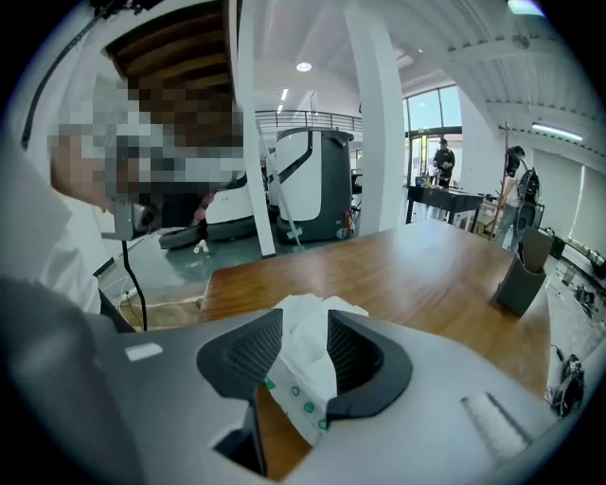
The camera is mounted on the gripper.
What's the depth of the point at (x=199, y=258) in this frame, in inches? 47.2 inches.
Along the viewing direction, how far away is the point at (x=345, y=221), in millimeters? 1309 millimeters.
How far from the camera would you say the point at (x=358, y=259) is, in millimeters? 349 millimeters.
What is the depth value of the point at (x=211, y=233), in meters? 1.391 meters.
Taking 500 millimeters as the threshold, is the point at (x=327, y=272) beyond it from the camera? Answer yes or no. No.
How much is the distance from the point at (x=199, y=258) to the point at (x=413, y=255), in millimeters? 1589 millimeters.
